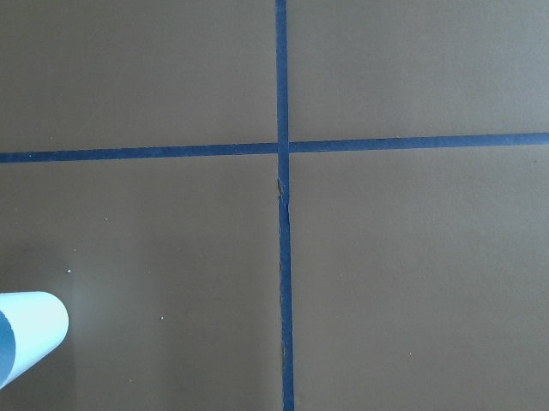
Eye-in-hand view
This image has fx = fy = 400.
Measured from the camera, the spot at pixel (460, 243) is 35.6 cm away.
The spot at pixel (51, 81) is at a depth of 38.5 cm.
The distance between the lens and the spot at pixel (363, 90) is 36.6 cm.
